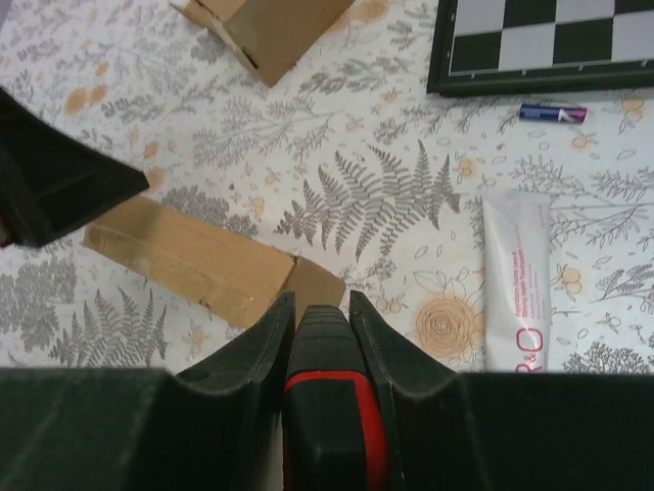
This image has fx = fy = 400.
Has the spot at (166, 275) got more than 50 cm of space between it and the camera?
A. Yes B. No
B.
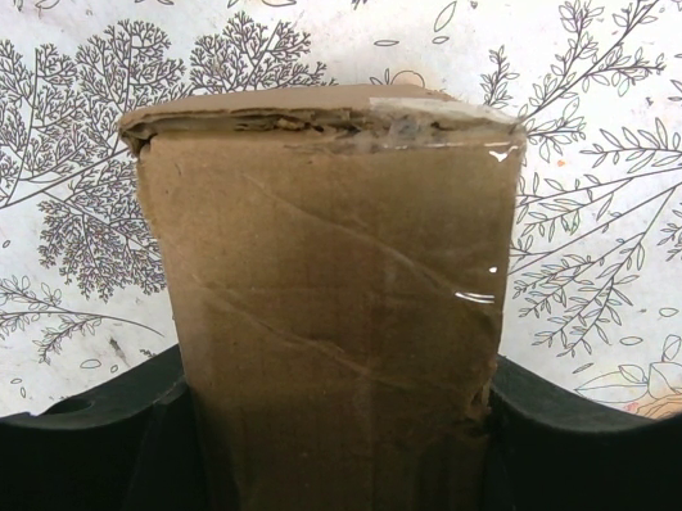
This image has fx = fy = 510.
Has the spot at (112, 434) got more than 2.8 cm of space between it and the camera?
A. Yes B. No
A.
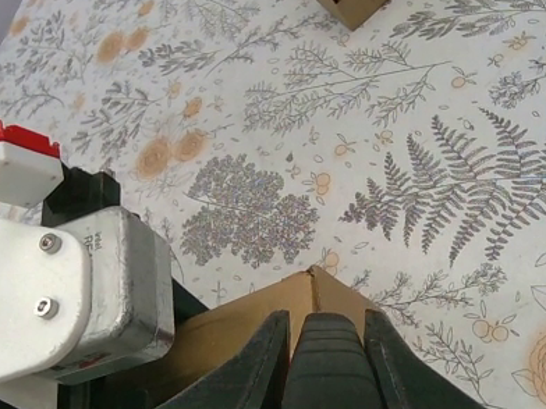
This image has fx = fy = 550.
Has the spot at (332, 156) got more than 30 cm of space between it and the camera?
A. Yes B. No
A.
